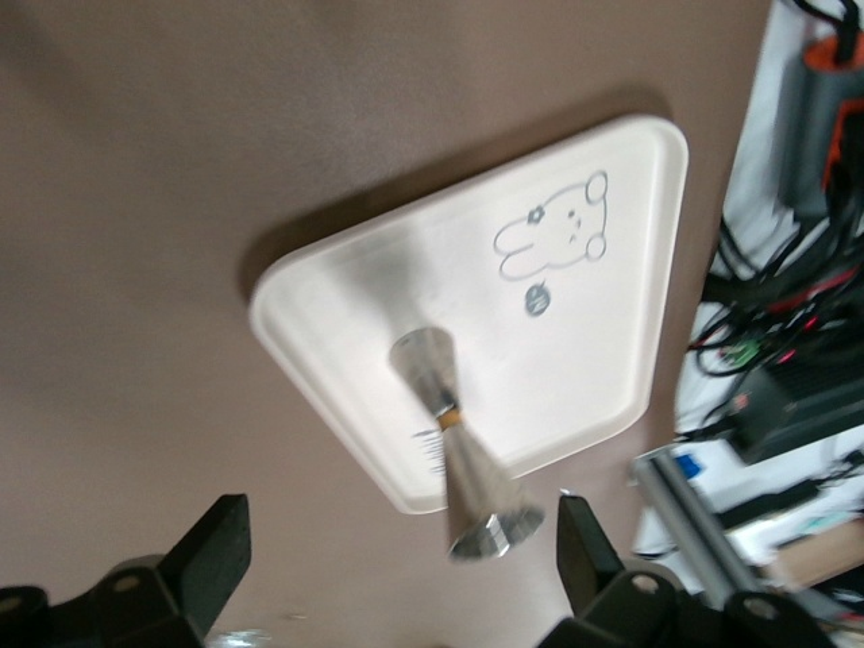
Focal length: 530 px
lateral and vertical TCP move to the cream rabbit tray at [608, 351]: 13 cm to the right; 3 cm up.
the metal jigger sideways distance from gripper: 2 cm to the right.
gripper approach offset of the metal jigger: 9 cm.
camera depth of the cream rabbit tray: 38 cm.
